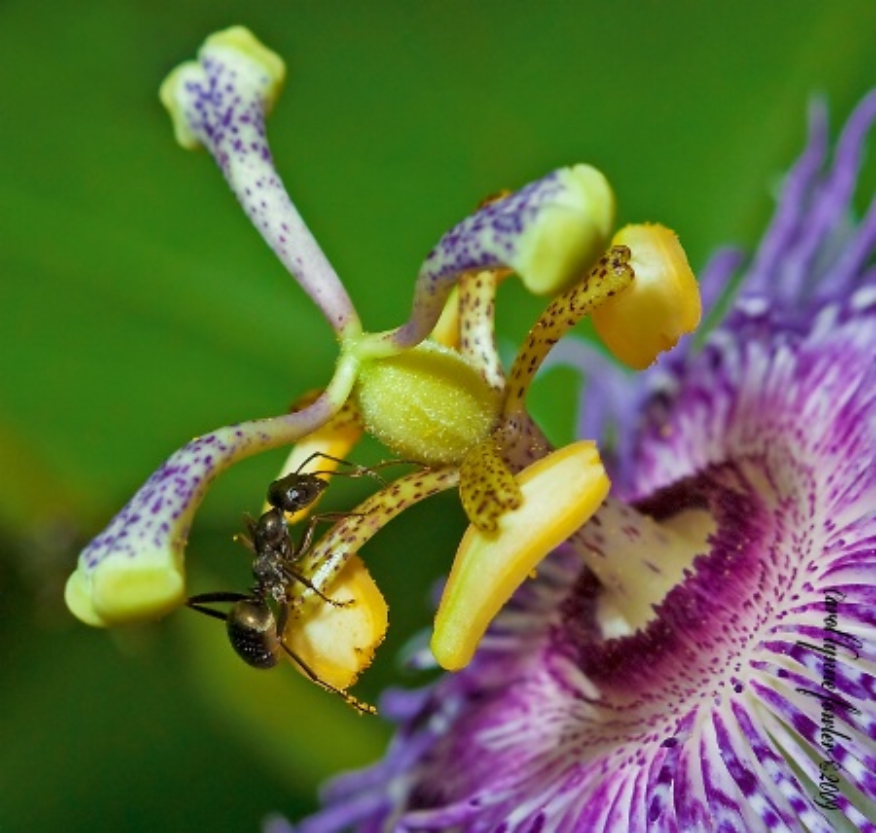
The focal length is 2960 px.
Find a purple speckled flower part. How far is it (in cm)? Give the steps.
Pixel: (248, 160)
Opposite edges: (205, 43), (337, 331)
Apparent size = √((337 - 205)² + (331 - 43)²) = 317 px
True size ≈ 1.1 cm
Distance = focal length × true size / apparent size = 2960 × 1.1 / 317 = 10.3 cm
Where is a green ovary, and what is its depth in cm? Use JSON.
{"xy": [427, 403], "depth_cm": 9.8}
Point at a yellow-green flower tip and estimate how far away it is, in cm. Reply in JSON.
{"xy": [514, 547], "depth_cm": 9.2}
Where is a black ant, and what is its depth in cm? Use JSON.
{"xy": [281, 573], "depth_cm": 9.8}
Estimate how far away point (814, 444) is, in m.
0.11
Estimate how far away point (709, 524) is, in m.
0.10
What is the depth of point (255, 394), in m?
0.12
